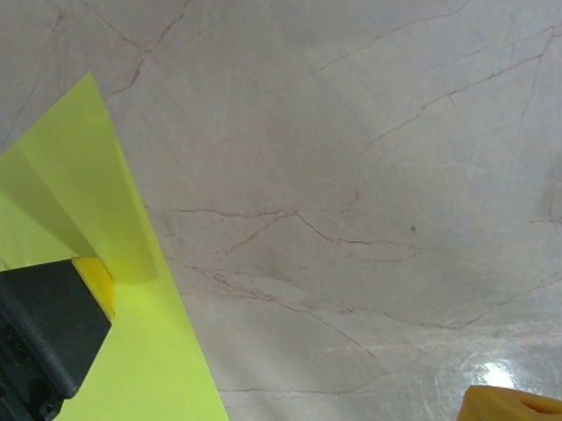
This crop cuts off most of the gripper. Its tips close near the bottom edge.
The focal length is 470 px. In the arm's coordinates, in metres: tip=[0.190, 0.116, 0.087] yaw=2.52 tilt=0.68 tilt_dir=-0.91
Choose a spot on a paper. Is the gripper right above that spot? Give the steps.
Paper: pixel (128, 356)
Where the gripper would land: (372, 291)
Gap right in the image ≈ -0.132 m
Gap up in the image ≈ -0.071 m
Image right, in the arm's axes = (cos(yaw), sin(yaw)) = (cos(2.52), sin(2.52)) = (-0.813, 0.582)
Image up, in the arm's axes = (-sin(yaw), cos(yaw)) = (-0.582, -0.813)
Move = gap right · image right + gap up · image up = -0.132 · (-0.813, 0.582) + (-0.071) · (-0.582, -0.813) = (0.149, -0.019) m
New position = tip + move = (0.190, 0.116) + (0.149, -0.019) = (0.339, 0.097) m
Distance to move = √(0.149² + (-0.019)²) = 0.150 m
Lined up (within 0.02 m)? 0.150 ≥ 0.02, so no
